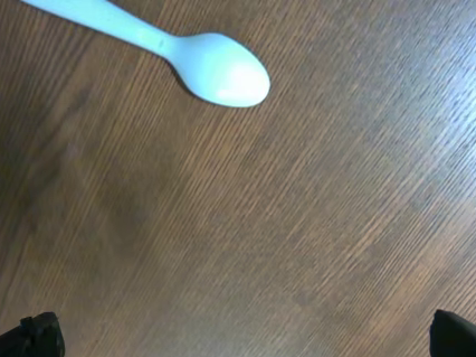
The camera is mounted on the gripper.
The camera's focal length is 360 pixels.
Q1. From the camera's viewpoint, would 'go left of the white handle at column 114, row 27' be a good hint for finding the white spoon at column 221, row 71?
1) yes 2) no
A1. 2

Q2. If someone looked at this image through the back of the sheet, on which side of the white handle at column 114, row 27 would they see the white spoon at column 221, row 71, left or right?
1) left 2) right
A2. 1

